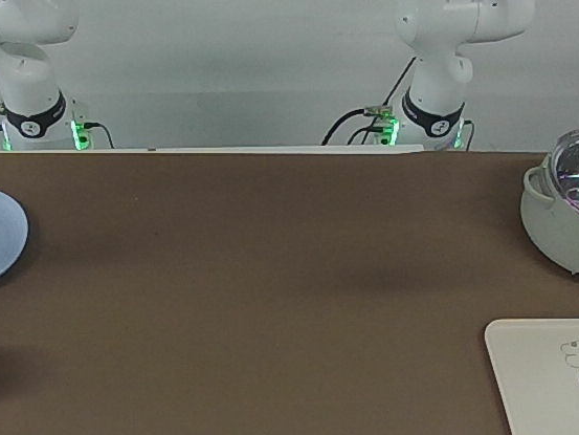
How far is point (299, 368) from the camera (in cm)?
97.8
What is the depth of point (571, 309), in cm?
104.4
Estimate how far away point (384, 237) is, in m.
1.131
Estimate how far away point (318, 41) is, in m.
1.776
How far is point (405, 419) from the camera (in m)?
0.932
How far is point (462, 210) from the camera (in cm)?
116.3
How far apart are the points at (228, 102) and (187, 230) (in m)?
0.919
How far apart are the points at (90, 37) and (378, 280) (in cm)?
112.2
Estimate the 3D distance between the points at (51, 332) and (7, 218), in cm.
25.2
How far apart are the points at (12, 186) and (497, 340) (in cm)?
88.1
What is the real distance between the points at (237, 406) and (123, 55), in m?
1.207
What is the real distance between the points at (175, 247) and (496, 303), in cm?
54.1
